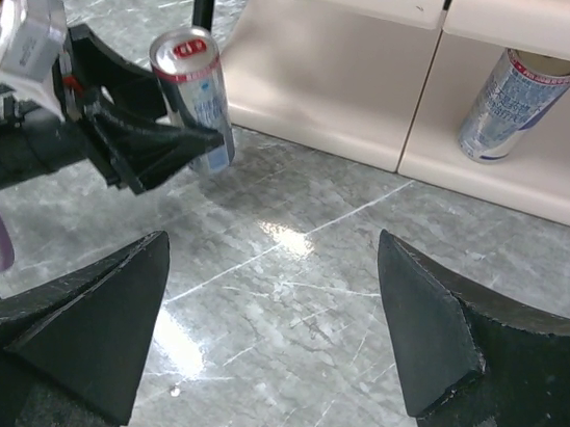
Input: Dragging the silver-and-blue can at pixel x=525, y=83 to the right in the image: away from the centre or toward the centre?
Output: Away from the centre
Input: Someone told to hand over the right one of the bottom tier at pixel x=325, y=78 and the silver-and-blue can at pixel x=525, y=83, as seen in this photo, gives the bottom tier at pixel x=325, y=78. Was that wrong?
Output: Yes
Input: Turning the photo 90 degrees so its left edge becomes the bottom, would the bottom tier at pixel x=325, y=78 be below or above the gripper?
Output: Above
